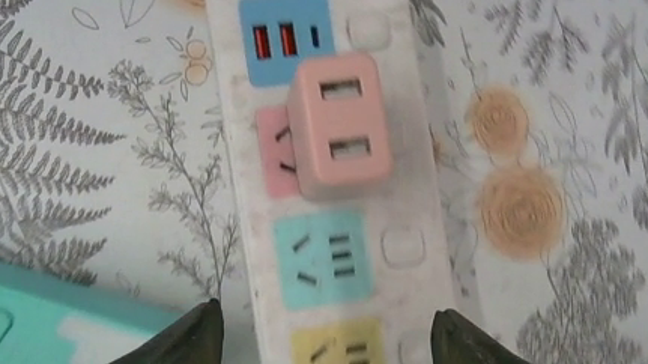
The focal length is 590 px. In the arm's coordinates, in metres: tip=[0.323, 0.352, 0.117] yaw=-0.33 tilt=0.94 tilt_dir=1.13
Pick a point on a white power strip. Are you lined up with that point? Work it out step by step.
White power strip: at (349, 276)
Spot straight below the gripper: (301, 308)
Offset right in the picture ≈ 0.018 m
Offset up in the picture ≈ 0.012 m
Picture right, in the arm's axes = (cos(yaw), sin(yaw)) = (cos(-0.33), sin(-0.33)) = (0.946, -0.324)
Picture up, in the arm's axes = (-sin(yaw), cos(yaw)) = (0.324, 0.946)
Move = offset right * picture right + offset up * picture up = 0.018 * (0.946, -0.324) + 0.012 * (0.324, 0.946) = (0.021, 0.006) m
New position = tip + move = (0.323, 0.352) + (0.021, 0.006) = (0.344, 0.358) m
Distance to move = sqrt(0.021^2 + 0.006^2) = 0.022 m
Lined up (within 0.02 m)? 0.022 >= 0.02, so no
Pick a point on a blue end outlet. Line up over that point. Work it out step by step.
Blue end outlet: at (286, 29)
Spot straight below the gripper: (301, 308)
Offset right in the picture ≈ -0.007 m
Offset up in the picture ≈ 0.106 m
Picture right, in the arm's axes = (cos(yaw), sin(yaw)) = (cos(-0.33), sin(-0.33)) = (0.946, -0.324)
Picture up, in the arm's axes = (-sin(yaw), cos(yaw)) = (0.324, 0.946)
Move = offset right * picture right + offset up * picture up = -0.007 * (0.946, -0.324) + 0.106 * (0.324, 0.946) = (0.028, 0.103) m
New position = tip + move = (0.323, 0.352) + (0.028, 0.103) = (0.351, 0.455) m
Distance to move = sqrt(0.028^2 + 0.103^2) = 0.107 m
Lined up before the move (within 0.02 m)? 0.107 >= 0.02, so no
